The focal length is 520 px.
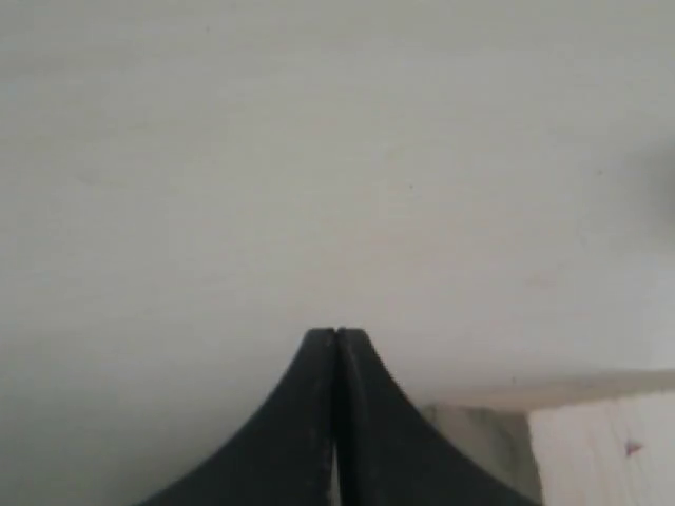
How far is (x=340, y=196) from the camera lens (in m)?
0.198

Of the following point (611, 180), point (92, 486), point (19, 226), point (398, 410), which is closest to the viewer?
point (398, 410)

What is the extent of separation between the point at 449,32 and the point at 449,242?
0.094m

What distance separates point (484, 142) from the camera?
0.686ft

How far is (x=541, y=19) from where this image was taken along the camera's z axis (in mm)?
229

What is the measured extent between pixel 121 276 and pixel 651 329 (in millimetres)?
191

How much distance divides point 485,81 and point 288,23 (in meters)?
0.086

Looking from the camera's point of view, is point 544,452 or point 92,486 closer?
point 544,452

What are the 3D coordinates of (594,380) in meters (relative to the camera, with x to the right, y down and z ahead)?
(0.091, 0.053, 0.184)

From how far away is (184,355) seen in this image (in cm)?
17.7

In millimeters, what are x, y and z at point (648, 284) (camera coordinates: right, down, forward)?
(117, 20, 196)

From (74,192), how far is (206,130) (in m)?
0.053

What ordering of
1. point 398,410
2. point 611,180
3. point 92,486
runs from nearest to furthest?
point 398,410
point 92,486
point 611,180

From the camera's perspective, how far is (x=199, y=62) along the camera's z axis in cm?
21.2

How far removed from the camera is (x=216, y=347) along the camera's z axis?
0.587ft

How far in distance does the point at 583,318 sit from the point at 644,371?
0.088 feet

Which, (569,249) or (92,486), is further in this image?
(569,249)

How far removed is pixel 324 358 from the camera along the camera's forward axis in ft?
0.324

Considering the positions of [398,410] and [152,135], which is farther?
[152,135]

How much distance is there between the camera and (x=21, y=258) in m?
0.184

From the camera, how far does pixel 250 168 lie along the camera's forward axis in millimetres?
200

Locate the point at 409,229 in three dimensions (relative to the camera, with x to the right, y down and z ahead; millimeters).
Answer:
(28, 0, 196)

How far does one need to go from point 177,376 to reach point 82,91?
0.384 feet
